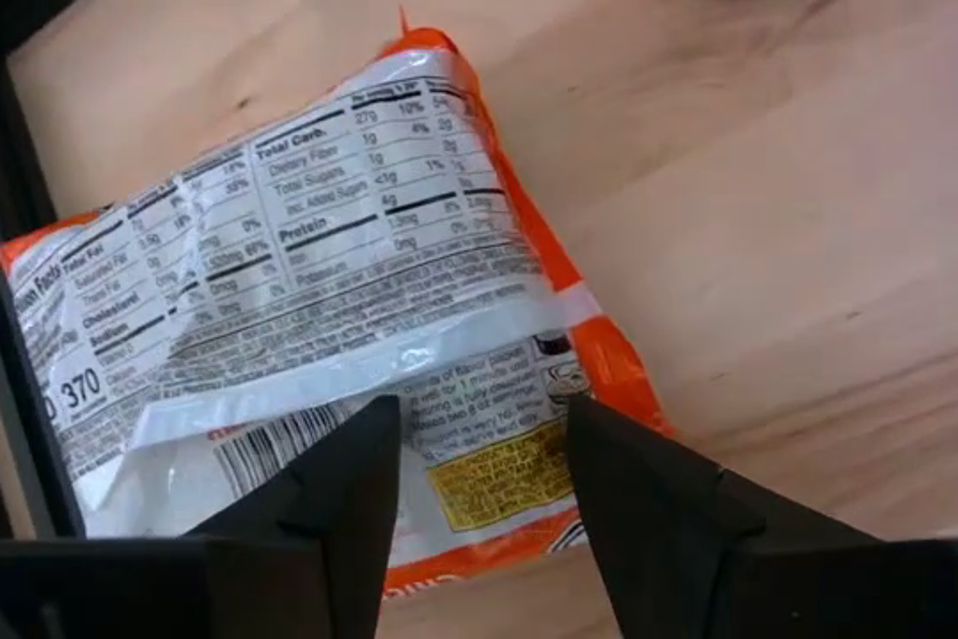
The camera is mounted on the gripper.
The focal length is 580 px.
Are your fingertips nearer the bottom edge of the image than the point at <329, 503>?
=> no
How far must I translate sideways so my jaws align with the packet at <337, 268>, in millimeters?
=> left by 28
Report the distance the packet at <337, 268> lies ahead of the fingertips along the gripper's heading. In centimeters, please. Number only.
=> 0.8
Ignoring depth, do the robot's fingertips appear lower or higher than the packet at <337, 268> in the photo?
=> lower
